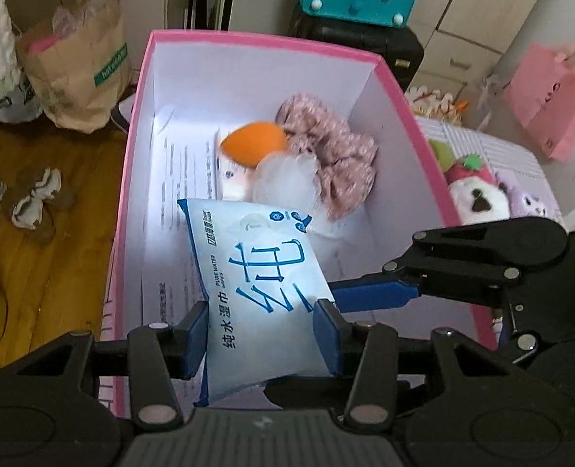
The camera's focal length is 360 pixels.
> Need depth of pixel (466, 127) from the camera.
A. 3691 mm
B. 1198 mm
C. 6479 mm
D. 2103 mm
B
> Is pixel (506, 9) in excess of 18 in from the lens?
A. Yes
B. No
A
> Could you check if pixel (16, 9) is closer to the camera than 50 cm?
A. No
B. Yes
A
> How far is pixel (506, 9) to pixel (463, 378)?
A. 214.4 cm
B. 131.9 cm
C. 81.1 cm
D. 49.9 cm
B
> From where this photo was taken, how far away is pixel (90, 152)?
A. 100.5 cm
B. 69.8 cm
A
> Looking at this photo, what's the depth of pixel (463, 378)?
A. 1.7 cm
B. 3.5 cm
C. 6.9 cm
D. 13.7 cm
C
